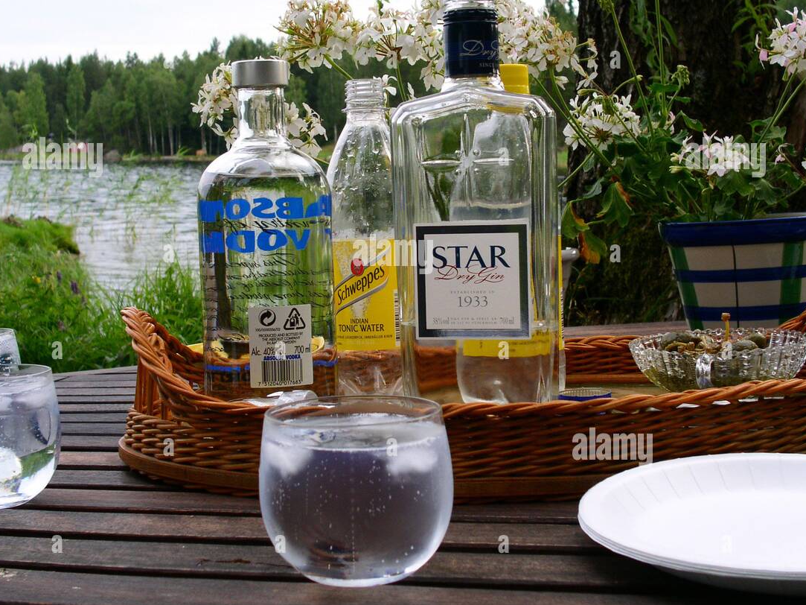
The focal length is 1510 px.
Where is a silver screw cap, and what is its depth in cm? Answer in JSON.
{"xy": [260, 73], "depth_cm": 98.1}
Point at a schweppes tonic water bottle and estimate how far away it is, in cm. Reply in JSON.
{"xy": [364, 246], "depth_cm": 105.6}
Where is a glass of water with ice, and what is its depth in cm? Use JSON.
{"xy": [355, 486], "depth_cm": 77.1}
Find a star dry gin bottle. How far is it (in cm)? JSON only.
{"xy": [479, 216], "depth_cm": 103.0}
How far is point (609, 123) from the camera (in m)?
1.33
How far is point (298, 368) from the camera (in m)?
0.98
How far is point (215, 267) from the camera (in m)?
0.99
